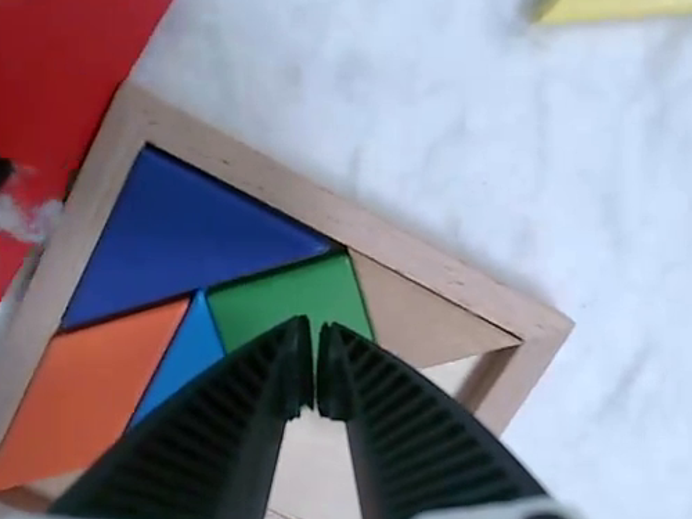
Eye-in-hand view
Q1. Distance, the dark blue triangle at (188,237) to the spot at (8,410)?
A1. ~6.9 centimetres.

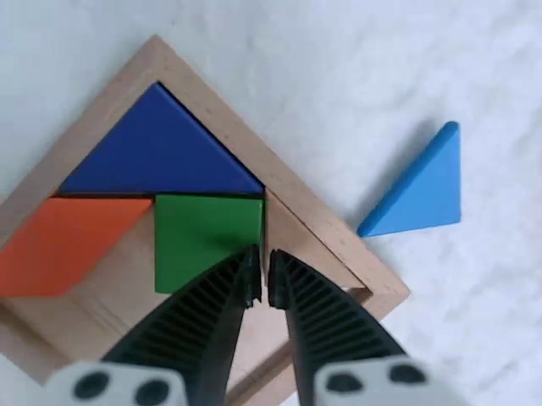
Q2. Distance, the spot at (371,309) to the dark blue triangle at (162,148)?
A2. ~9.2 centimetres.

